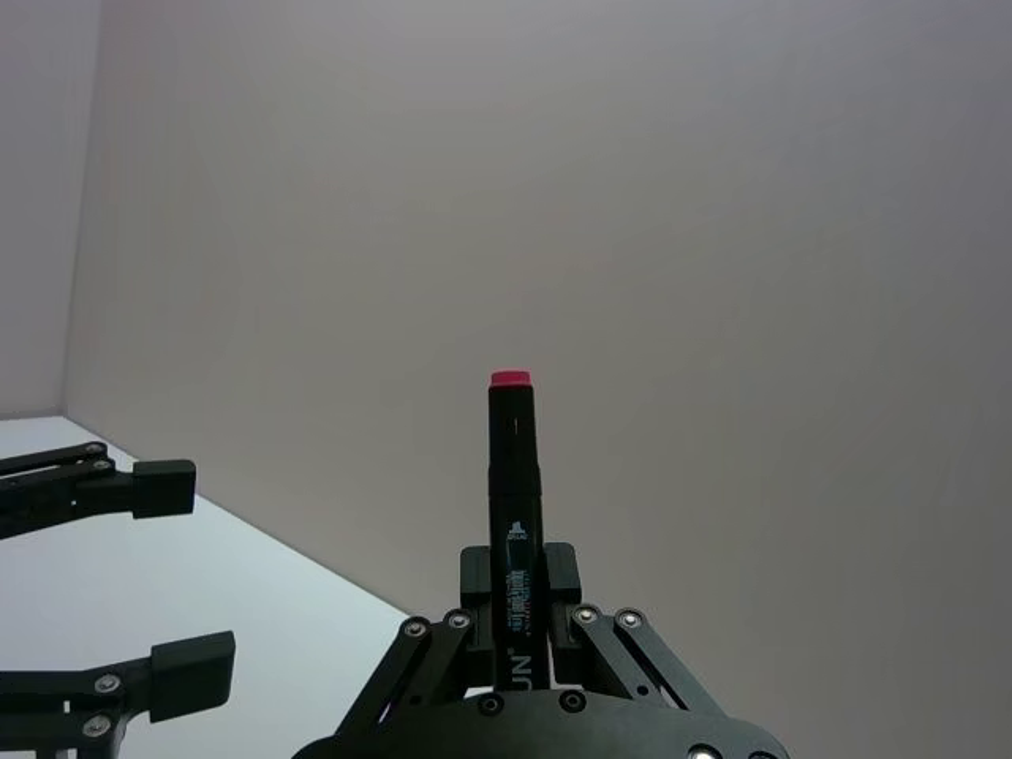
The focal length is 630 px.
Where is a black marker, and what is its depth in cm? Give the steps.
Position in the image: (514, 475)
Edge pixels: (490, 530), (540, 529)
Size in the image = sqrt((540 - 490)^2 + (530 - 529)^2) = 50 px
True size ≈ 1.2 cm
Depth = focal length * true size / size in the image = 630 * 1.2 / 50 = 15.1 cm
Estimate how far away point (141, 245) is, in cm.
68.1
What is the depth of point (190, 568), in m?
0.517
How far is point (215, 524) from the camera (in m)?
0.595
